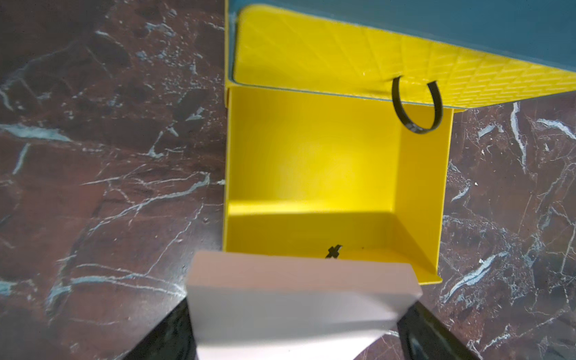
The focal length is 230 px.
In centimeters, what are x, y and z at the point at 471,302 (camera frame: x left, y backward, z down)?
(-25.1, -30.8, 15.6)

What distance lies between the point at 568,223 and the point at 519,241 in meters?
0.127

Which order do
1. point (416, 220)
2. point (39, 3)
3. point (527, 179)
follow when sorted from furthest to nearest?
point (527, 179), point (416, 220), point (39, 3)

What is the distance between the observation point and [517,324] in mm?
341

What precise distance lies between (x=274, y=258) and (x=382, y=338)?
10.60 inches

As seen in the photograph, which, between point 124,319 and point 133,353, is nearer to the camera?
point 133,353

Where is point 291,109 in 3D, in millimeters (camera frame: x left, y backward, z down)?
(-4, -210, -61)

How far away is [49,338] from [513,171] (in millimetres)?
527

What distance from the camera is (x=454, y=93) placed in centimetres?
13.7

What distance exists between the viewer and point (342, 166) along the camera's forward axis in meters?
0.232

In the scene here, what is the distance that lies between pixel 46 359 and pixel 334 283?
24.1 centimetres

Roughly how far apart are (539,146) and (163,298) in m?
0.513

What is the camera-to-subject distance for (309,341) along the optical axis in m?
0.092

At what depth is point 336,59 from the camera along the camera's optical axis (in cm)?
8.6

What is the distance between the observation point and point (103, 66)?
17.3 centimetres

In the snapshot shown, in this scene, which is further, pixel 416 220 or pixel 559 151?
pixel 559 151

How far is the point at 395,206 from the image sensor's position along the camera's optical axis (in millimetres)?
255

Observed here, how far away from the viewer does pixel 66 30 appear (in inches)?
6.52

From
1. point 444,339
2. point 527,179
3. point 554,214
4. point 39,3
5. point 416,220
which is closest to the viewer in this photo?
point 444,339

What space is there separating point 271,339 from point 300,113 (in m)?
0.170

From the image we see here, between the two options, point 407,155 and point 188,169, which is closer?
point 188,169

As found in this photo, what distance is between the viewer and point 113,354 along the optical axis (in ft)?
0.635

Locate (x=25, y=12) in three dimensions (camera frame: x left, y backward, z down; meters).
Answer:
(0.178, -0.159, -0.107)
